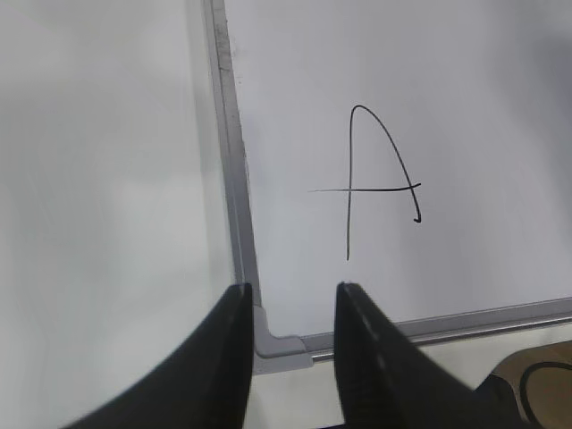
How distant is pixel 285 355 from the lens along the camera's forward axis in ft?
0.958

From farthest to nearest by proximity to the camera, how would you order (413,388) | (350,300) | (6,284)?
(6,284) > (350,300) > (413,388)

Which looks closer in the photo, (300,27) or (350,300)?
(350,300)

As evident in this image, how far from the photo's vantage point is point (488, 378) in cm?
30.2

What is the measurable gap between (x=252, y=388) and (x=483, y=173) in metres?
0.233

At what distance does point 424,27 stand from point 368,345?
362mm

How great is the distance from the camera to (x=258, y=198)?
32.2 centimetres

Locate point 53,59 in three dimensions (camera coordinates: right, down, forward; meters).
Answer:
(-0.181, -0.109, 0.345)

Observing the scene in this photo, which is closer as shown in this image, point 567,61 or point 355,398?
point 355,398

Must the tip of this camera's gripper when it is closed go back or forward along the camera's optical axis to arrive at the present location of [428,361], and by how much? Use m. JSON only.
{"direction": "back", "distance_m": 0.039}

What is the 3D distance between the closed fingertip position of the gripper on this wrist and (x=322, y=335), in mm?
191

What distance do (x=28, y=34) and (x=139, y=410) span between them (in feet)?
1.231

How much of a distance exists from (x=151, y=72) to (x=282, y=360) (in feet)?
0.780

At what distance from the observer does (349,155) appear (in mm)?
339

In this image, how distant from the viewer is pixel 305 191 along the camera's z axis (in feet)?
1.072

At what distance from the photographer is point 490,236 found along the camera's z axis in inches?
12.97

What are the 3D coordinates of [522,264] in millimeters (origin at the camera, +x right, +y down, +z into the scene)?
(173, 48, 325)

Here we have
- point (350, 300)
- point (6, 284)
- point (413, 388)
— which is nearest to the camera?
point (413, 388)

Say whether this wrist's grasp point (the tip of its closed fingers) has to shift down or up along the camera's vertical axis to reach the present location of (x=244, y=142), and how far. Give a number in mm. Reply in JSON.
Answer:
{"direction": "up", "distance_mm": 79}

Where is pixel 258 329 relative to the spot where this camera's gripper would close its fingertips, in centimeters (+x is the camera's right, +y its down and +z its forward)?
(-2.1, 5.1, 17.3)

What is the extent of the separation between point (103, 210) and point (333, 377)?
0.644 feet

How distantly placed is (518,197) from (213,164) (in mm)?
235

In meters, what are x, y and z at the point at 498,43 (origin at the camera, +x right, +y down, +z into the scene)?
(0.184, -0.136, 0.384)

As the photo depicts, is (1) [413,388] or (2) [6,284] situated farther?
(2) [6,284]

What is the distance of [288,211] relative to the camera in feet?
1.053

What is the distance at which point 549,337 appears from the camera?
0.318 meters

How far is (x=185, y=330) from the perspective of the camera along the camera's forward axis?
0.293 meters
